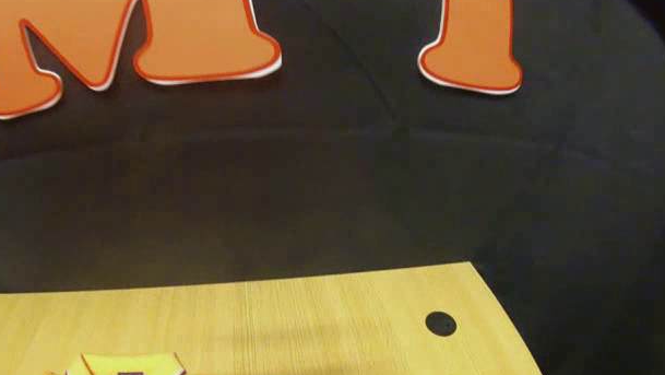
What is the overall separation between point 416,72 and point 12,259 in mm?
708

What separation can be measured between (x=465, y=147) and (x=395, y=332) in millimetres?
319

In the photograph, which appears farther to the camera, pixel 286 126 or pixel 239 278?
pixel 239 278

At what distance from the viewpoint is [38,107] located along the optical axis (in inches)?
12.03

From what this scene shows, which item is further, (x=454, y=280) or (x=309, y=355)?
(x=454, y=280)

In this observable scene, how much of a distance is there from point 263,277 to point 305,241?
0.370ft

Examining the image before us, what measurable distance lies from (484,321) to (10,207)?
791 millimetres

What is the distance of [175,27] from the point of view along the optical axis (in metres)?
0.306

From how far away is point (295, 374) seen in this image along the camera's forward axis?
0.397 m

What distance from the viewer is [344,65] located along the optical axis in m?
0.374

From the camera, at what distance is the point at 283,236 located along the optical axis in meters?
0.518

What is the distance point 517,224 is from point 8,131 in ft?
2.683

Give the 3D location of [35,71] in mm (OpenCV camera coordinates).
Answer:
(-312, -182, 280)

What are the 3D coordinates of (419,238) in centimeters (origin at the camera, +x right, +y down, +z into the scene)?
(15.0, 8.9, 57.8)

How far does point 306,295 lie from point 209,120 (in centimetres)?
34.8

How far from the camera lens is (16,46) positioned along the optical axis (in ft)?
0.826

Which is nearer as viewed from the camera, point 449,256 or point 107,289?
point 107,289

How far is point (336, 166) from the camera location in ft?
1.499

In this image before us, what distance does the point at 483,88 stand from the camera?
415mm

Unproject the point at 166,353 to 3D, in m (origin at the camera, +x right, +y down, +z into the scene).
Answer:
(-0.223, 0.260, 0.394)

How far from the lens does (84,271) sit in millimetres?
470
